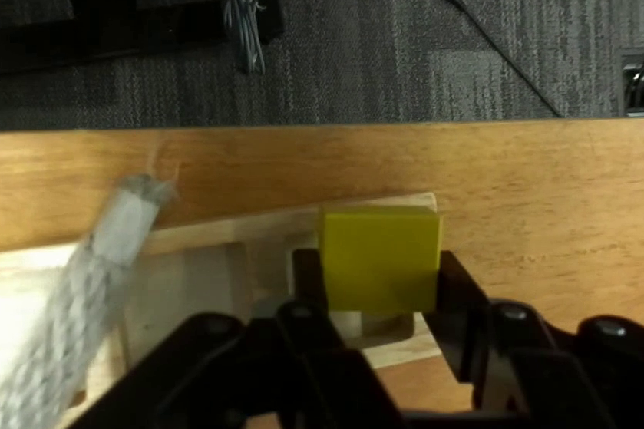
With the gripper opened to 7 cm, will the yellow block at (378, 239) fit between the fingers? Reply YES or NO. YES
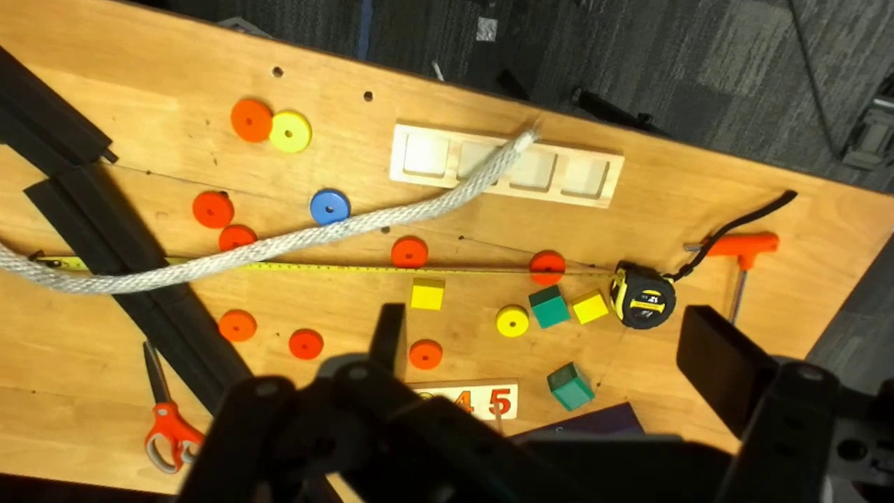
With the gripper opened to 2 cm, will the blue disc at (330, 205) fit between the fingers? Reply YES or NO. NO
